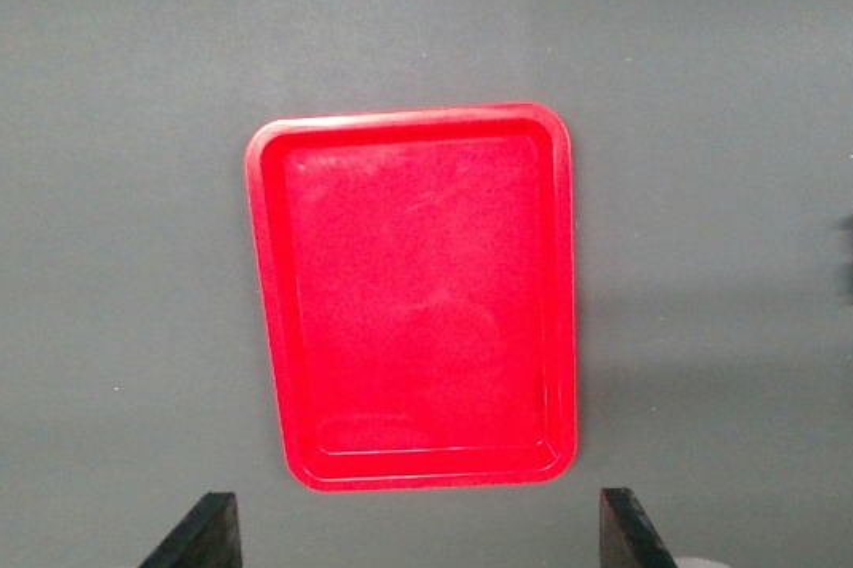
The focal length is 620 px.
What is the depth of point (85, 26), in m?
0.507
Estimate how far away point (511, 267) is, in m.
0.545
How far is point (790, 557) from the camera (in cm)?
61.0
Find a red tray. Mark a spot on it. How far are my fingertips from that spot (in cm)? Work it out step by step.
Where the fingertips would meet: pixel (422, 531), depth ≈ 16.4 cm
Red tray: pixel (415, 230), depth ≈ 53.9 cm
Ahead = object depth - fingertip depth = 53.9 - 16.4 = 37.5 cm
Right of the fingertips ≈ -2.9 cm
Down from the fingertips ≈ -12.0 cm
Total distance = √(ahead² + right² + down²) = √(37.5² + (-2.9)² + (-12.0)²) = 39.5 cm
